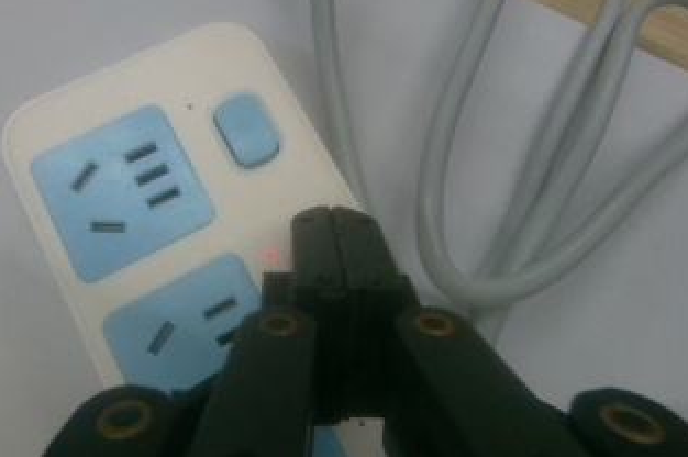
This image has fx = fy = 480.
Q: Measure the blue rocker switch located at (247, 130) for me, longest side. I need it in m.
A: 0.019 m.
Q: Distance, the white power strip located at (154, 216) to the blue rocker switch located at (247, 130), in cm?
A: 3.0 cm.
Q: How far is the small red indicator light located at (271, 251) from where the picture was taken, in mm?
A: 110 mm.
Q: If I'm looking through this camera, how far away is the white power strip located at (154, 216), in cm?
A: 11.3 cm.
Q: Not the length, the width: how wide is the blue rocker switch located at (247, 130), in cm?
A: 1.2 cm.
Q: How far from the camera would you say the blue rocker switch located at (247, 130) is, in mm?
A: 115 mm.
